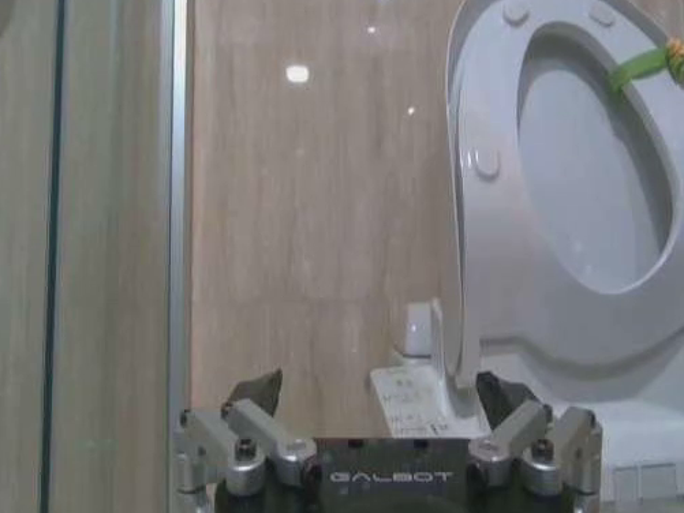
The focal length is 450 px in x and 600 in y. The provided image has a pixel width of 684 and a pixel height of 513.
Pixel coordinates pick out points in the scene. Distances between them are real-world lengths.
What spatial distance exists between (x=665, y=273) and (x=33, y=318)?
722mm

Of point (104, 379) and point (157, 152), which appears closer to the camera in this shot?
point (104, 379)

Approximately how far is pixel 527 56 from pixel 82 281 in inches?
25.59

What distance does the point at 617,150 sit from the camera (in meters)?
0.630

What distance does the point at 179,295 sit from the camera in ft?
2.846

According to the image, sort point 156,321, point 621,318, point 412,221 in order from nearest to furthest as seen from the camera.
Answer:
1. point 621,318
2. point 156,321
3. point 412,221

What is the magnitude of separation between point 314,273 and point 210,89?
0.358 meters

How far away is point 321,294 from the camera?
0.889 m

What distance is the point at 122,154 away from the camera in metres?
0.686

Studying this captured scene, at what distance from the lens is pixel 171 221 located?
2.845 feet

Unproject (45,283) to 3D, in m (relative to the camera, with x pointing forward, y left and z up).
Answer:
(0.470, 0.305, -0.020)

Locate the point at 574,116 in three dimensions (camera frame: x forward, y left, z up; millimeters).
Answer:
(648, -348, 158)

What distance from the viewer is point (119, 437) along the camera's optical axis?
68.8cm

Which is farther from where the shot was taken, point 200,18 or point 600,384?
point 200,18

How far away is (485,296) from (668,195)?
28.5 cm

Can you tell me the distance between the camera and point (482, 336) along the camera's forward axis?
21.59 inches

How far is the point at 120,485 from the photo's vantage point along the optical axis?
0.694 metres

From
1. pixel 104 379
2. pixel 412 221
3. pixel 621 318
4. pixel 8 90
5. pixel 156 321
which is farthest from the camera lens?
pixel 412 221

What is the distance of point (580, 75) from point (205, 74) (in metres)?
0.705

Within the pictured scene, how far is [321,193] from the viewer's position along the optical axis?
0.911 meters

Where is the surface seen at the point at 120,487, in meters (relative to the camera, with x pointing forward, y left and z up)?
(0.694, 0.337, -0.264)

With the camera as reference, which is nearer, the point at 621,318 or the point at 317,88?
the point at 621,318

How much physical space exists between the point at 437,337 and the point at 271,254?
39.5cm
